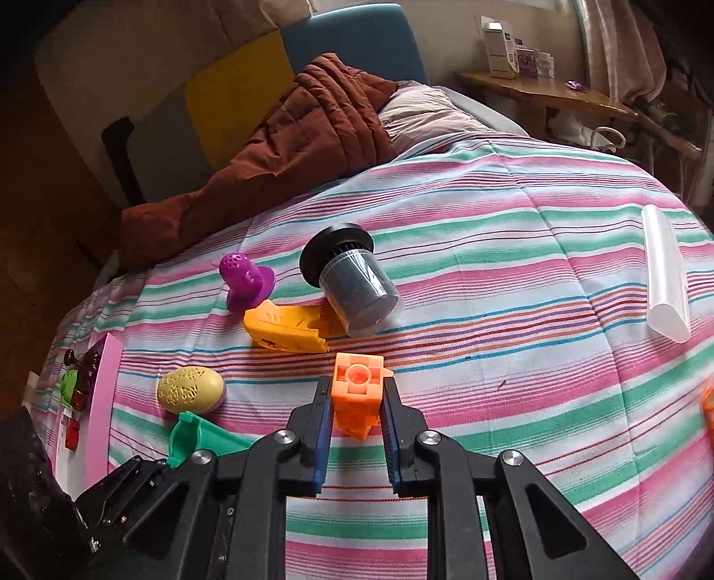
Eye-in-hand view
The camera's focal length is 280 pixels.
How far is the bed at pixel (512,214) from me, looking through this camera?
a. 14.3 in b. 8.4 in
b
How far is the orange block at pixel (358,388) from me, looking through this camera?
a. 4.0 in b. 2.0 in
a
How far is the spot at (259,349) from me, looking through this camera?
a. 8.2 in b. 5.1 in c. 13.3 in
a
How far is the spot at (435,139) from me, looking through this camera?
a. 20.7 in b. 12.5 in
b
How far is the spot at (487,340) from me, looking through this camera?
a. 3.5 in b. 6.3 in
b
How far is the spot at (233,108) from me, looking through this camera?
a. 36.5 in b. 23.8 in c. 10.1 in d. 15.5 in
b
